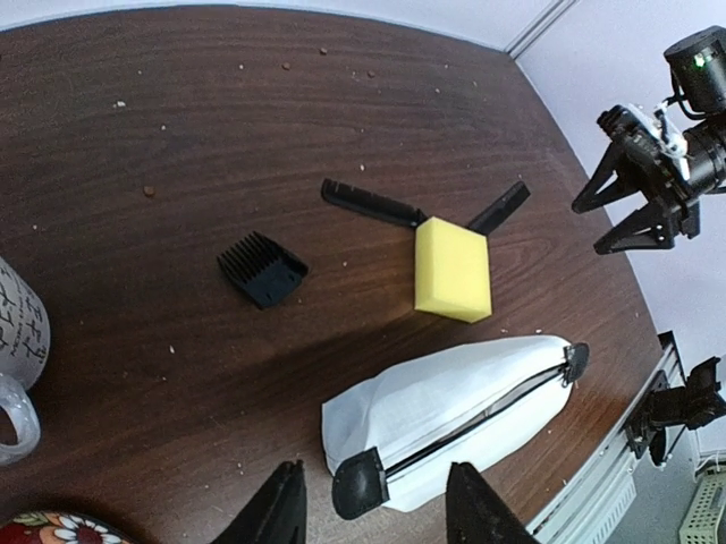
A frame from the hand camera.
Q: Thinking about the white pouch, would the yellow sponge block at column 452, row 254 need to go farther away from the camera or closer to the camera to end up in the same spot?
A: closer
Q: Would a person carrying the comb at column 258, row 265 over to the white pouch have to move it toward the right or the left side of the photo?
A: right
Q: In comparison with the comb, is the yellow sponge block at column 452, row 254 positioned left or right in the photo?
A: right
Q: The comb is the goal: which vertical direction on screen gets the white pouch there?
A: up
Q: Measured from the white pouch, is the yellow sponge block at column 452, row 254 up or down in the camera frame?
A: up
